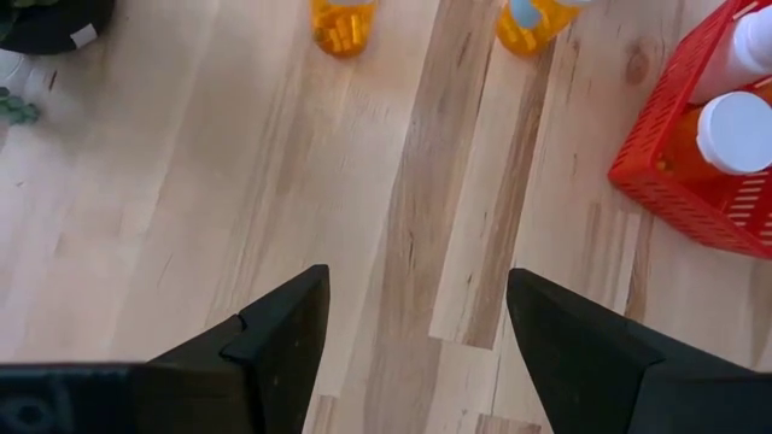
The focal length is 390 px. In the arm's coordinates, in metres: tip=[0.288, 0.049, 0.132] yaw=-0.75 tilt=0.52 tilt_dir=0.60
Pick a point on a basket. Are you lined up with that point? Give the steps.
Basket: pixel (730, 224)
Spot straight below the gripper: (379, 285)
Gap right in the picture ~ 0.199 m
Gap up in the picture ~ 0.034 m
Picture right, in the arm's axes = (cos(yaw), sin(yaw)) = (cos(-0.75), sin(-0.75)) = (0.732, -0.682)
Picture up, in the arm's axes = (-sin(yaw), cos(yaw)) = (0.682, 0.732)
Move = gap right * picture right + gap up * picture up = 0.199 * (0.732, -0.682) + 0.034 * (0.682, 0.732) = (0.169, -0.111) m
Target = tip + move = (0.288, 0.049) + (0.169, -0.111) = (0.457, -0.062) m
Length of the move = sqrt(0.169**2 + (-0.111)**2) = 0.202 m
Lined up (within 0.02 m)? 0.202 >= 0.02, so no
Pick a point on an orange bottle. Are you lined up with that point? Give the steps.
Orange bottle: pixel (344, 34)
Spot straight below the gripper: (379, 285)
Gap right in the picture ~ -0.025 m
Gap up in the picture ~ 0.156 m
Picture right, in the arm's axes = (cos(yaw), sin(yaw)) = (cos(-0.75), sin(-0.75)) = (0.732, -0.682)
Picture up, in the arm's axes = (-sin(yaw), cos(yaw)) = (0.682, 0.732)
Move = gap right * picture right + gap up * picture up = -0.025 * (0.732, -0.682) + 0.156 * (0.682, 0.732) = (0.088, 0.131) m
Target = tip + move = (0.288, 0.049) + (0.088, 0.131) = (0.376, 0.180) m
Length of the move = sqrt(0.088**2 + 0.131**2) = 0.158 m
Lined up (within 0.02 m)? 0.158 >= 0.02, so no
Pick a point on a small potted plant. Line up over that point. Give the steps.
Small potted plant: pixel (46, 25)
Spot straight below the gripper: (379, 285)
Gap right in the picture ~ -0.169 m
Gap up in the picture ~ 0.127 m
Picture right, in the arm's axes = (cos(yaw), sin(yaw)) = (cos(-0.75), sin(-0.75)) = (0.732, -0.682)
Picture up, in the arm's axes = (-sin(yaw), cos(yaw)) = (0.682, 0.732)
Move = gap right * picture right + gap up * picture up = -0.169 * (0.732, -0.682) + 0.127 * (0.682, 0.732) = (-0.037, 0.208) m
Target = tip + move = (0.288, 0.049) + (-0.037, 0.208) = (0.251, 0.257) m
Length of the move = sqrt((-0.037)**2 + 0.208**2) = 0.211 m
Lined up before the move (within 0.02 m)? 0.211 >= 0.02, so no
